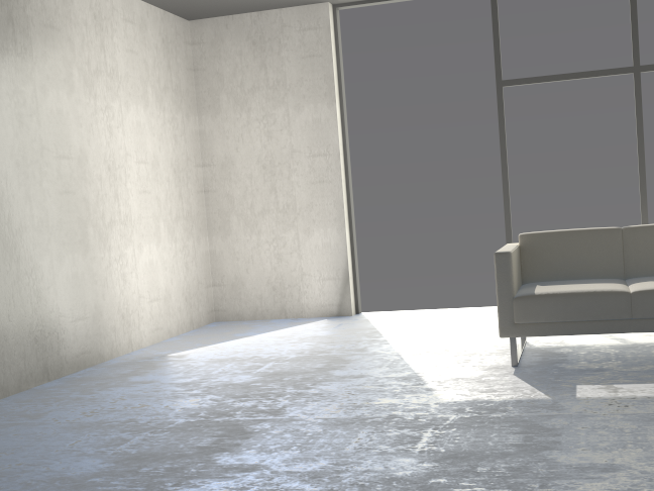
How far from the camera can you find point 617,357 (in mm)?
4577

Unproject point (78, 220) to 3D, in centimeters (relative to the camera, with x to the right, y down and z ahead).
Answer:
(-155, -15, 564)

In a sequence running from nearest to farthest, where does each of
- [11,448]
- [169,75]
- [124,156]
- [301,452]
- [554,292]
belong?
[301,452]
[11,448]
[554,292]
[124,156]
[169,75]

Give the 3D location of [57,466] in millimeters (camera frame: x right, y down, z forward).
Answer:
(-1004, 821, 3345)

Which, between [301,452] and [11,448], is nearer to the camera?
[301,452]

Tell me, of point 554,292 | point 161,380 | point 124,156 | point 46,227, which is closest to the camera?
point 554,292

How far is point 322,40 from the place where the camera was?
7155 millimetres

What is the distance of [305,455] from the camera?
10.5 ft

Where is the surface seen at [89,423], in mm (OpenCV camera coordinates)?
(-1063, 798, 4024)

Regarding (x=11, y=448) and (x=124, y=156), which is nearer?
(x=11, y=448)

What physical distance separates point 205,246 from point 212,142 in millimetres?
854

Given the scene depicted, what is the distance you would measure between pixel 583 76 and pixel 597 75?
0.34ft

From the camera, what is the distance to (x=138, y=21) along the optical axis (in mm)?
6605

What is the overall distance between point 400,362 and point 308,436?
1.56 metres

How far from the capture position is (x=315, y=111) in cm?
721

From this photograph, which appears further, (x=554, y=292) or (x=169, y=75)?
(x=169, y=75)

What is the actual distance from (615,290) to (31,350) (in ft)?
10.5

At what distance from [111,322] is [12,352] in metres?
1.06

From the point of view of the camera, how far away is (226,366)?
527cm

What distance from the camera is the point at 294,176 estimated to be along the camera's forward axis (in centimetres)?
729

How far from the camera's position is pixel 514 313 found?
4.51 m

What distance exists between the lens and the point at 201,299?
733 centimetres

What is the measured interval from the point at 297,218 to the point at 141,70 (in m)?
1.68
